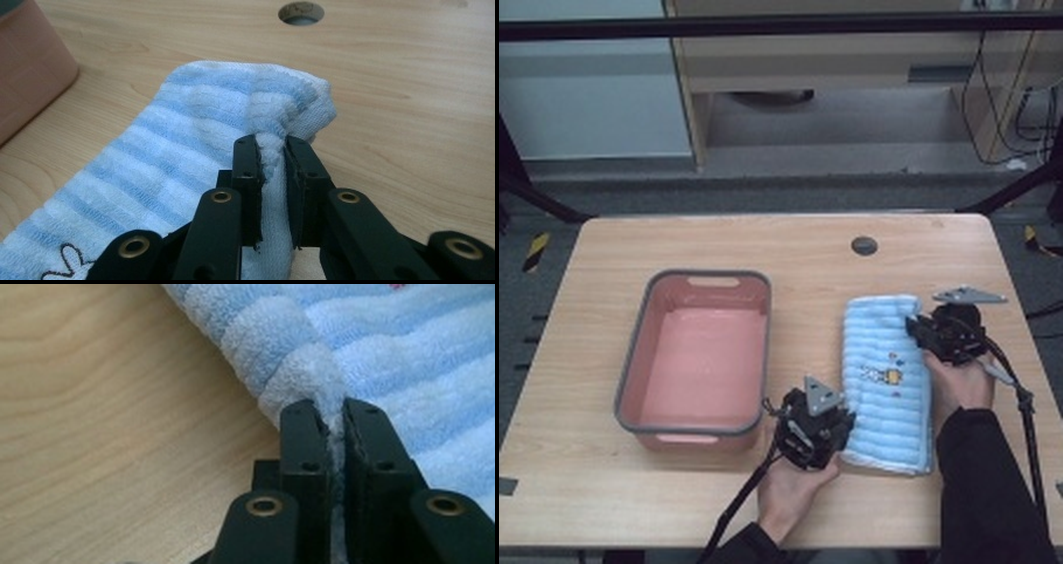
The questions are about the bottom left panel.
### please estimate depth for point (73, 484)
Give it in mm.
Somewhere near 133 mm.

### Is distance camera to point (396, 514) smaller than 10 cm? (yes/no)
Yes

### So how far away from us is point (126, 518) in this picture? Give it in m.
That's 0.129 m.

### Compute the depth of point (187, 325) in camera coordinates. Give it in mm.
Somewhere near 168 mm.

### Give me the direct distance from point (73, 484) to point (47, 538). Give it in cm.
roughly 1.7 cm

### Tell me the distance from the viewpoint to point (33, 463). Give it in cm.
About 13.5 cm from the camera.

